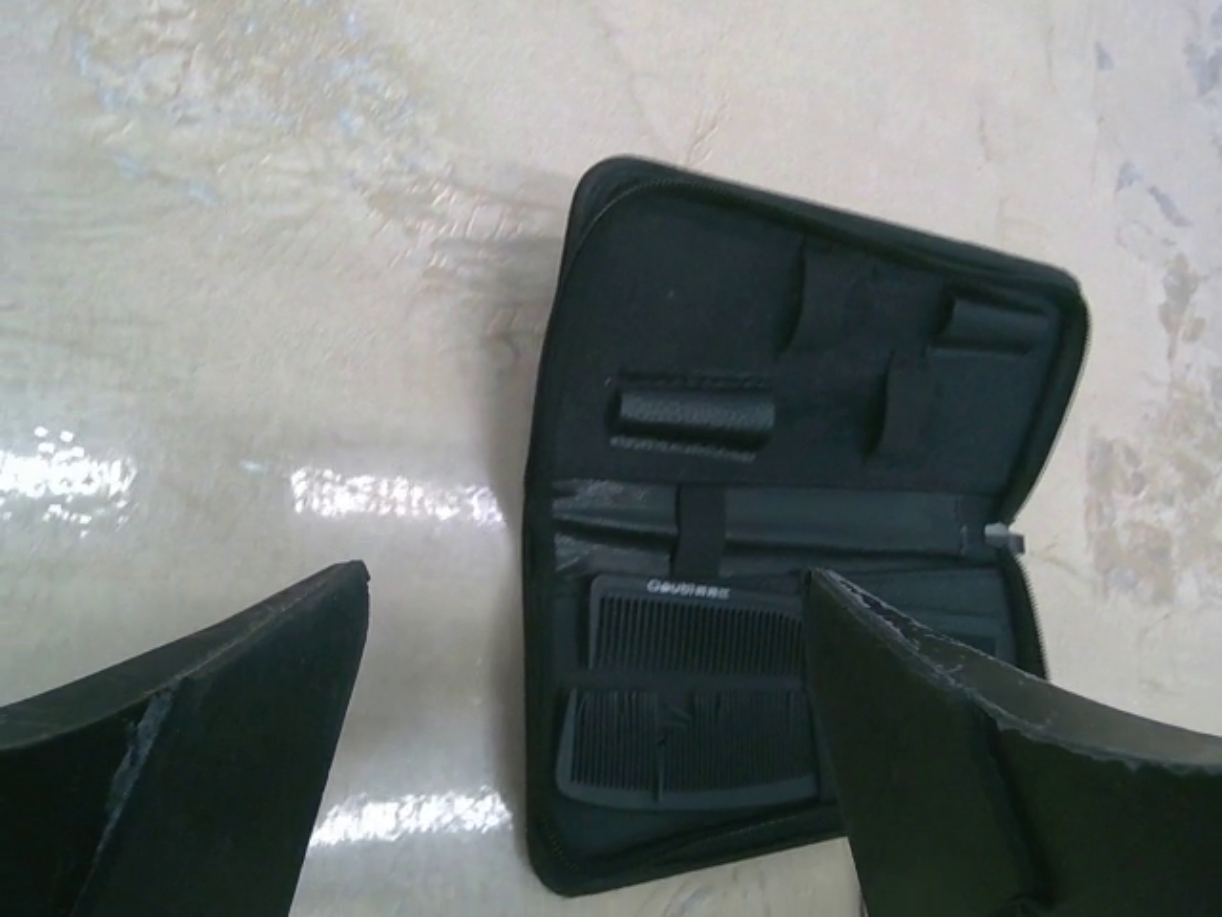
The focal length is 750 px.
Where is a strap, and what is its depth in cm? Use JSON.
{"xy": [701, 501], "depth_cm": 24.2}
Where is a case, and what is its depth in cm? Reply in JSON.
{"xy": [791, 386], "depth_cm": 24.5}
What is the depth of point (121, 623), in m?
0.176
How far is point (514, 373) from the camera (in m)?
0.231
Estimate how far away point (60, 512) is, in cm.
17.4
